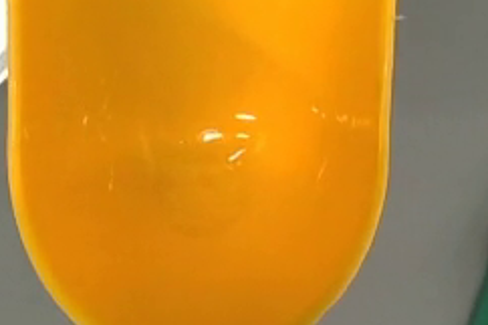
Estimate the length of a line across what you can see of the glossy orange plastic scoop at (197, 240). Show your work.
Real size ≈ 5.1 cm
Endpoints: (25, 240), (370, 240)
Size in pixels = 370 − 25 = 345 px
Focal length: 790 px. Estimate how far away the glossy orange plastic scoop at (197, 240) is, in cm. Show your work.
Distance from the camera = focal length × real size / size in pixels = 790 × 5.1 / 345 = 11.7 cm
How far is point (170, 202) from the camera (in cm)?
11.5
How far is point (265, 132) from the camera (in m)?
0.116
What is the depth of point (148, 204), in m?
0.115
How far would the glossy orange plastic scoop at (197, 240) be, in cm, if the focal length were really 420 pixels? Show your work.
Distance from the camera = focal length × real size / size in pixels = 420 × 5.1 / 345 = 6.2 cm
